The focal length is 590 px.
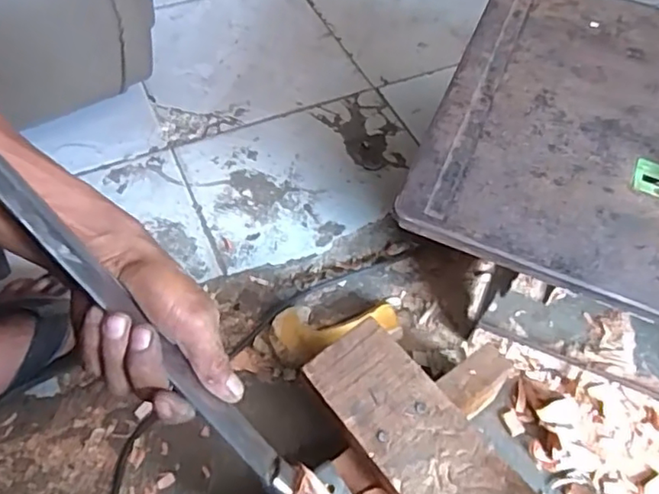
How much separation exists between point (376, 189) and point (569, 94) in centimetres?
28.0

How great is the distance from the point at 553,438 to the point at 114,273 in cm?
42.1

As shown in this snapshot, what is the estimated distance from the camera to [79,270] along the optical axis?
0.361 m

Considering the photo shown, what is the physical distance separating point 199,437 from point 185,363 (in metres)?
0.199

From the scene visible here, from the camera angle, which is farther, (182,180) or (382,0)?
(382,0)

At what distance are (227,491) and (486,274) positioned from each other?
35.1 cm

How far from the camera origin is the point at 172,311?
375 mm

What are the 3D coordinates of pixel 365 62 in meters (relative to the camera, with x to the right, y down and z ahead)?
(0.052, -0.271, 0.845)

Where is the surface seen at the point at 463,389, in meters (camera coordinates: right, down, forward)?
(0.115, 0.120, 0.517)

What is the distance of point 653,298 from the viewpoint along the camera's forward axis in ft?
1.268

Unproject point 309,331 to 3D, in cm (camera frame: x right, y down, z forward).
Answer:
(-2.0, 8.2, 59.2)

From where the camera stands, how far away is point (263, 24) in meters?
0.885

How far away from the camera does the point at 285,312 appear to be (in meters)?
0.601

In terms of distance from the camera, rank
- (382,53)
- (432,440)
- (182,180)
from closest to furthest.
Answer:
1. (432,440)
2. (182,180)
3. (382,53)

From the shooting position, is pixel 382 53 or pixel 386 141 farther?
pixel 382 53

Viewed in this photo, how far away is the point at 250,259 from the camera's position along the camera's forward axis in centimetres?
65.7

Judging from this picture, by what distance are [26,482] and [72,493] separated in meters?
0.042

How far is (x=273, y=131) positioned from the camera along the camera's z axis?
2.509 ft

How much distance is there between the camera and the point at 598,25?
0.526m

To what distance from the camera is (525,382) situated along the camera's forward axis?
602 mm

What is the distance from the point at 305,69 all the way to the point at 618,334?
0.524m

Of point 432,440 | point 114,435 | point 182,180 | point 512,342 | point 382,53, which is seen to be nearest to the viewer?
point 432,440
